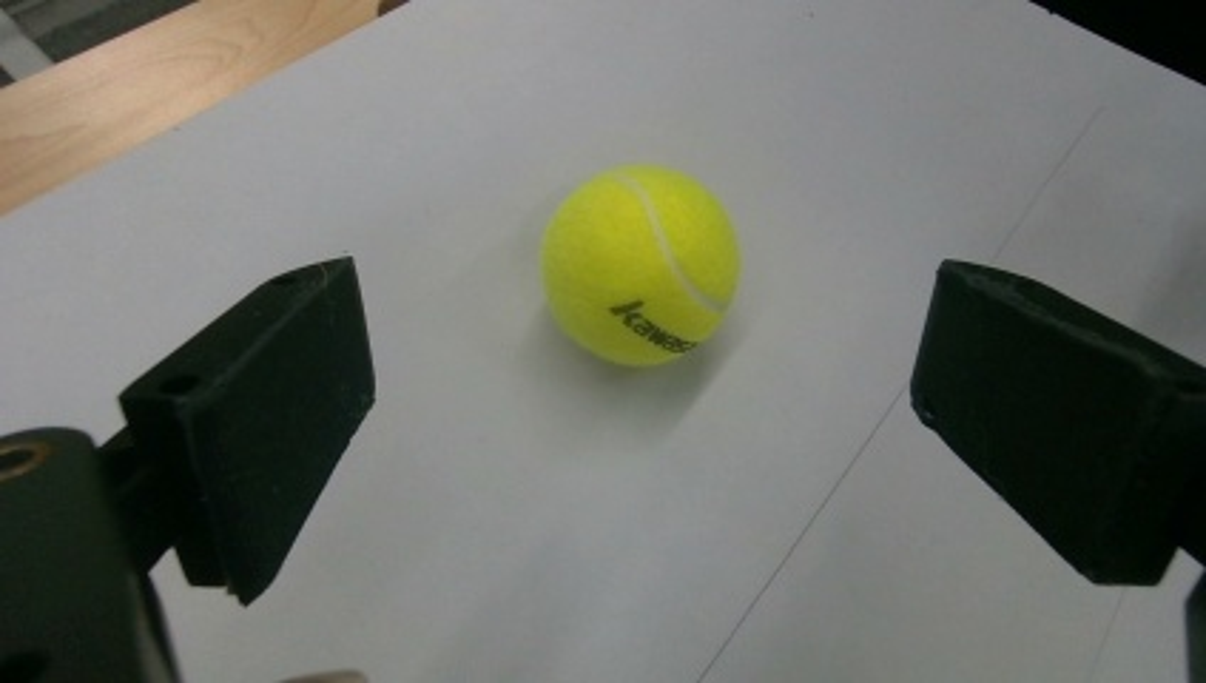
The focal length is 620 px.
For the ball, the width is 6.1 centimeters.
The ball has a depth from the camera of 17.9 centimeters.
